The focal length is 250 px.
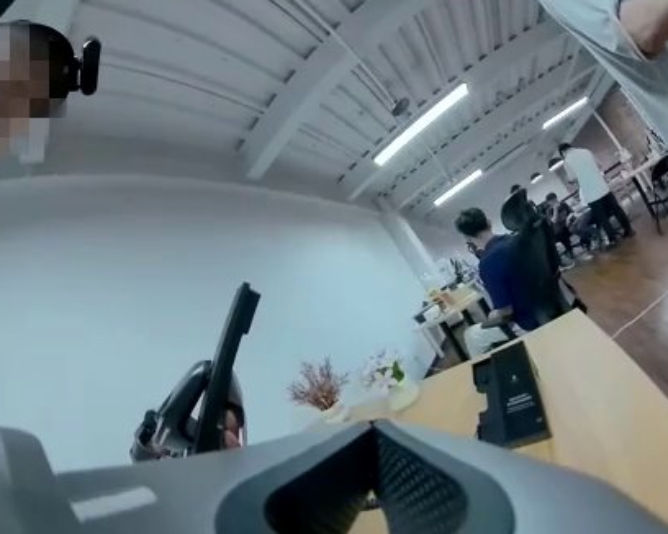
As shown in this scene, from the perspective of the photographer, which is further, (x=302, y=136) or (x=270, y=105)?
(x=302, y=136)

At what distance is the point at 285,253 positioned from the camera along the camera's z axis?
227.0cm

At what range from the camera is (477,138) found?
12.728 ft

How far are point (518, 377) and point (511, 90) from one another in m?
5.152

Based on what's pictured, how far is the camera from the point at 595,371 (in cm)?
25.4

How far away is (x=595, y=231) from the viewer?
8.302 ft

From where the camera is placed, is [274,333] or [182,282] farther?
[274,333]

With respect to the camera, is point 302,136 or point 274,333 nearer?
point 274,333

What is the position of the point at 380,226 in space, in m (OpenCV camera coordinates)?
(0.819, -0.727, 4.359)

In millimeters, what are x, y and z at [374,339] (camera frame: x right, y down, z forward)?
(408, 757, 2466)

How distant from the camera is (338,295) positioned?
8.088ft

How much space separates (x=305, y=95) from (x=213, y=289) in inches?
62.70

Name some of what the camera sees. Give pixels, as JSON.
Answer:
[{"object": "raised handset", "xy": [233, 349]}]

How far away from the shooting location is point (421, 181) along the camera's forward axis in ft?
15.026

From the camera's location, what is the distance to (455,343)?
6.791 feet

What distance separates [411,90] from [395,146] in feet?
2.829

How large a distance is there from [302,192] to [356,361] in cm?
194.3

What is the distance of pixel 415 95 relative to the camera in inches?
105.63
